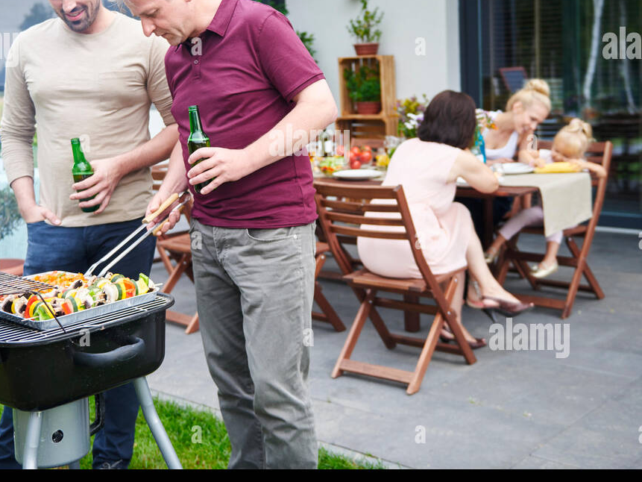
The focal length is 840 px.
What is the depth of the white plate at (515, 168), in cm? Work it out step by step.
Edges: (496, 168), (534, 168)
Physical size: about 22.8 cm
Apparent size = 534 - 496 = 38 px
Depth = focal length * physical size / apparent size = 840 * 22.8 / 38 = 504.0 cm
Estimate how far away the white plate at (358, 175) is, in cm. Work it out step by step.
Edges: (332, 175), (384, 174)
Physical size: about 30.9 cm
Apparent size = sqrt((384 - 332)^2 + (175 - 174)^2) = 52 px
Depth = focal length * physical size / apparent size = 840 * 30.9 / 52 = 499.2 cm
